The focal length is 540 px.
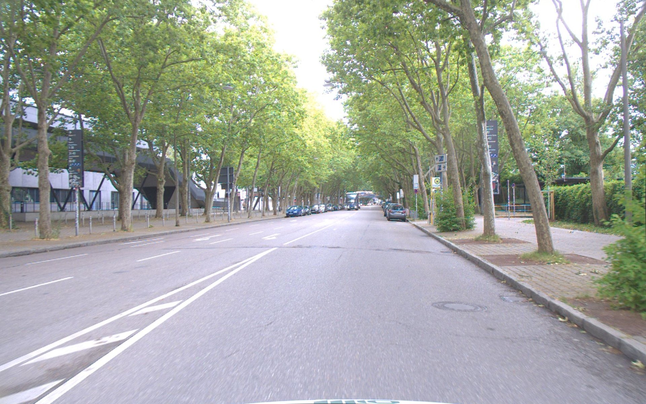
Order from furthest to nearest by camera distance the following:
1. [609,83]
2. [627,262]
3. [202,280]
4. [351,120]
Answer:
[351,120]
[609,83]
[202,280]
[627,262]

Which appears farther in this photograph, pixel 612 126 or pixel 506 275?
pixel 612 126

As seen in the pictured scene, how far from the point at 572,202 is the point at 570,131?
41.0 metres

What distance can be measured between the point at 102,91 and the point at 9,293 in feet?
99.3

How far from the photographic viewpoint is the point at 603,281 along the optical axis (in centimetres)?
761

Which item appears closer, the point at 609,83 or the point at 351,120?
the point at 609,83

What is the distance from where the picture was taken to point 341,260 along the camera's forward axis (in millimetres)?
14197

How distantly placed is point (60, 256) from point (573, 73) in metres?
24.5

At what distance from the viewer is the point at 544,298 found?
8.93 meters

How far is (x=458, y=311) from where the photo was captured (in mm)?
7902

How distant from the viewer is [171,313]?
7284mm

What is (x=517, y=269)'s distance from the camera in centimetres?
1217

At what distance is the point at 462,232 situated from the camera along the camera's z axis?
1061 inches

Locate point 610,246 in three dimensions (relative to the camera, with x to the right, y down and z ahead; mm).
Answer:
(3822, 616, 7352)

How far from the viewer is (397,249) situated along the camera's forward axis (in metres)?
18.3

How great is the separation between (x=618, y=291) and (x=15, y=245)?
21388 mm

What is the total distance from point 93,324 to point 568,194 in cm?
3382

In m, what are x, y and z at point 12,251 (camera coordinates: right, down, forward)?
(-10.95, 1.77, 18.88)

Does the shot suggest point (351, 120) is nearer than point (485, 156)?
No

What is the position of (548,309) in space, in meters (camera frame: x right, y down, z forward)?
(3.41, 1.63, 8.40)

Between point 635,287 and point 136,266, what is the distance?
1058cm

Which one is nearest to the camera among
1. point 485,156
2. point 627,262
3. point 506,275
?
point 627,262

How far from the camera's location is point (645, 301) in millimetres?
7534
